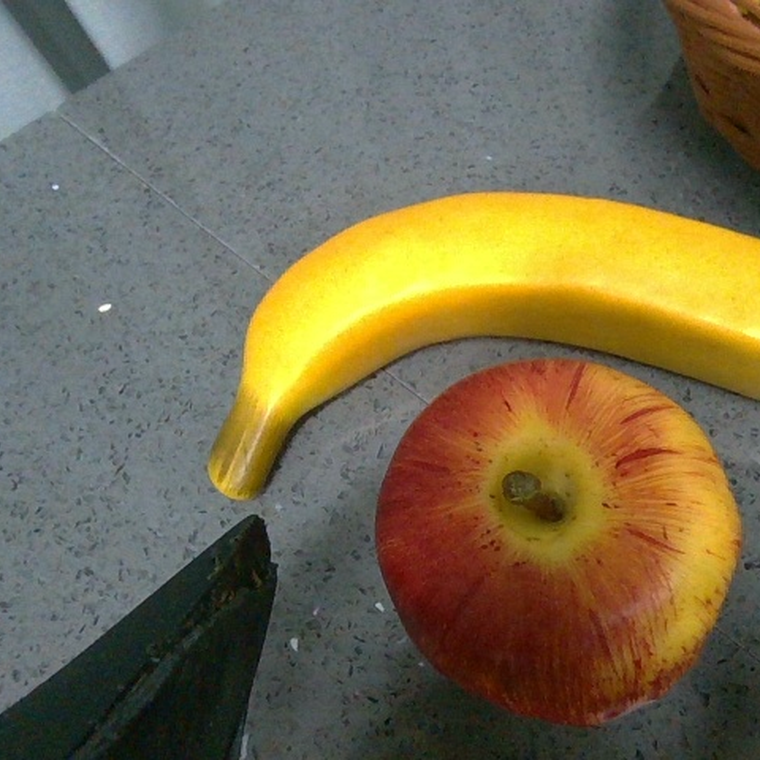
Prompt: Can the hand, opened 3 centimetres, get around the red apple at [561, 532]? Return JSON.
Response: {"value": false}

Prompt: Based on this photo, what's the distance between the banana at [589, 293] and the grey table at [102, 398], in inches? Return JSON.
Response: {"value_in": 6.2}

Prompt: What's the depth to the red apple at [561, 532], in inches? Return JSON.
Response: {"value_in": 4.2}

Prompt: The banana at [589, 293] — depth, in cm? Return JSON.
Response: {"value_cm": 16.5}

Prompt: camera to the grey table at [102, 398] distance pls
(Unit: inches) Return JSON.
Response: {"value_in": 8.1}

